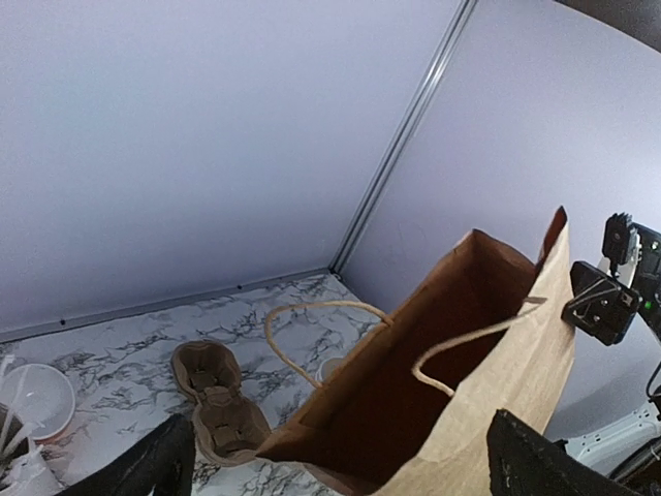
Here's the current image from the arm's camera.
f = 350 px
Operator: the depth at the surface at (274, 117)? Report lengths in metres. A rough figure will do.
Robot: 0.59 m
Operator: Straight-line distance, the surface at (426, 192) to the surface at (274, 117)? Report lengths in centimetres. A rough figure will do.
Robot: 46 cm
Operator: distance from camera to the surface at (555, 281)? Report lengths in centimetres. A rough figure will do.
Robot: 23 cm
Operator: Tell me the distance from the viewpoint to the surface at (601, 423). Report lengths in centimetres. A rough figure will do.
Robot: 60 cm
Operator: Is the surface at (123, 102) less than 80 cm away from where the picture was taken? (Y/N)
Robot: Y
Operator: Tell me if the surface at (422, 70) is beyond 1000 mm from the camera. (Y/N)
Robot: N
